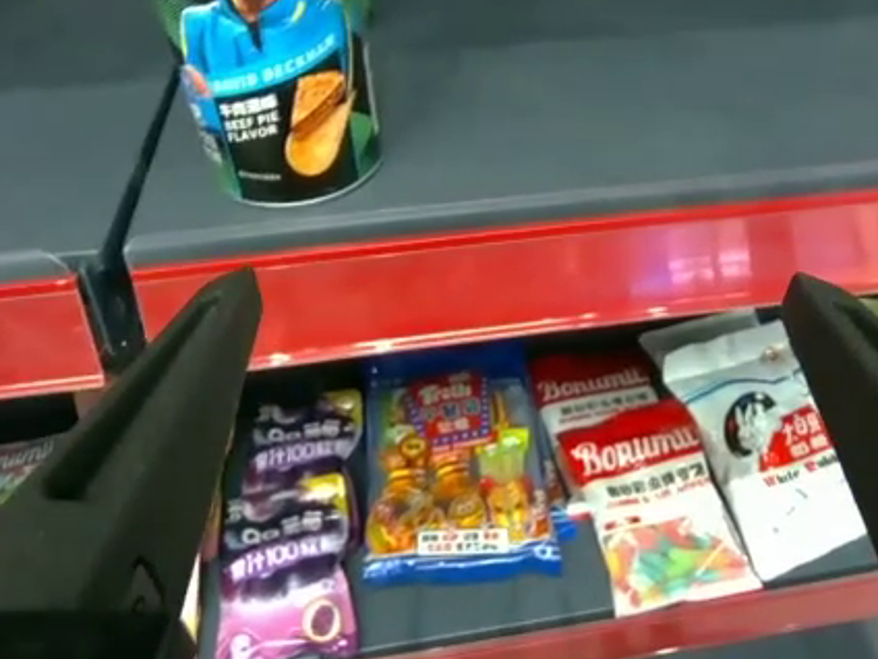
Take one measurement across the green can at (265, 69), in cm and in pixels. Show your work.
Real span ≈ 6.1 cm
Opposite edges: (179, 75), (367, 63)
Span in pixels = √((367 − 179)² + (75 − 63)²) = 188 px
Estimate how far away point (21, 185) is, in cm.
26.2
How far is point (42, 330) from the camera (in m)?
0.231
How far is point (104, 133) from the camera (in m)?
0.290
